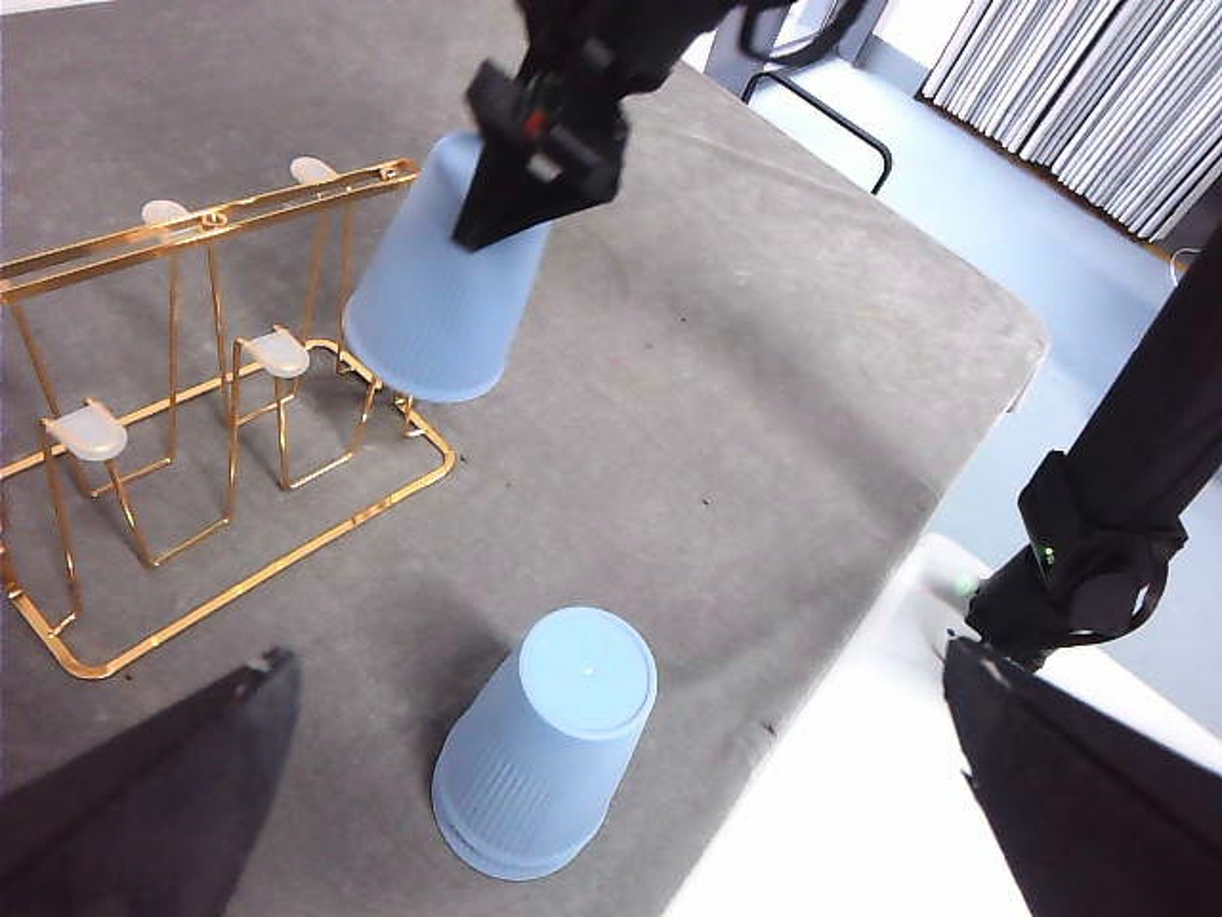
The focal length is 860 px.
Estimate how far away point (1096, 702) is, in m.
0.593
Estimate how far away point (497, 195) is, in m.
0.359
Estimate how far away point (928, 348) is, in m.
0.818
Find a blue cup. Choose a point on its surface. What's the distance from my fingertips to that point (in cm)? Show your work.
Where the fingertips would meet: pixel (632, 667), depth ≈ 12.3 cm
Blue cup: pixel (537, 755), depth ≈ 33.8 cm
Forward = object depth - fingertip depth = 33.8 - 12.3 = 21.5 cm
Right of the fingertips ≈ -3.5 cm
Down from the fingertips ≈ 8.6 cm
Straight-line distance = sqrt(forward^2 + right^2 + down^2) = sqrt(21.5^2 + (-3.5)^2 + 8.6^2) = 23.4 cm
